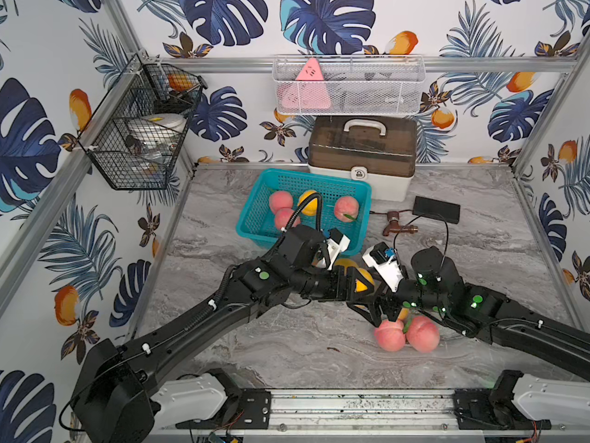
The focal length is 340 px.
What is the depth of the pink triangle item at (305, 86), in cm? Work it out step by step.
Real size ≈ 11.6 cm
Edges: (305, 63), (305, 109)
Size in the image = 109 − 63 = 46 px
Distance = focal length × real size / size in the image = 340 × 11.6 / 46 = 85.7 cm
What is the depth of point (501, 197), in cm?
115.2
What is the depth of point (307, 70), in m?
0.899
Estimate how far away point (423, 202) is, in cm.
112.4
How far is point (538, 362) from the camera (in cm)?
82.6
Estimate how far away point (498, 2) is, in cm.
84.5
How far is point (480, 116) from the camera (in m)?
1.113
